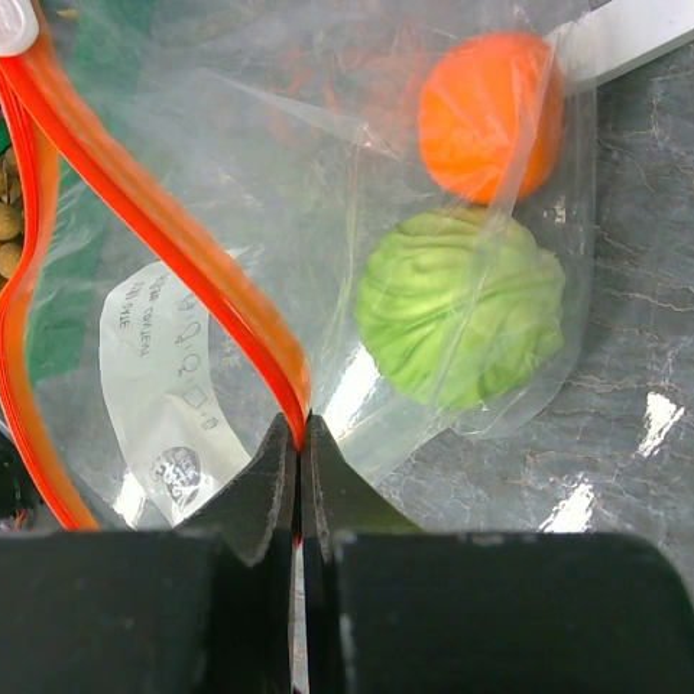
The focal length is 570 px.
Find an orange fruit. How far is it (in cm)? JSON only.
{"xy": [489, 107], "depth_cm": 23.6}
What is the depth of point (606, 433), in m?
0.30
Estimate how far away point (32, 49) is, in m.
0.12
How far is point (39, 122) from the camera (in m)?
0.11
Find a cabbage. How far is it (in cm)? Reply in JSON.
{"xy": [441, 281], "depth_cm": 24.5}
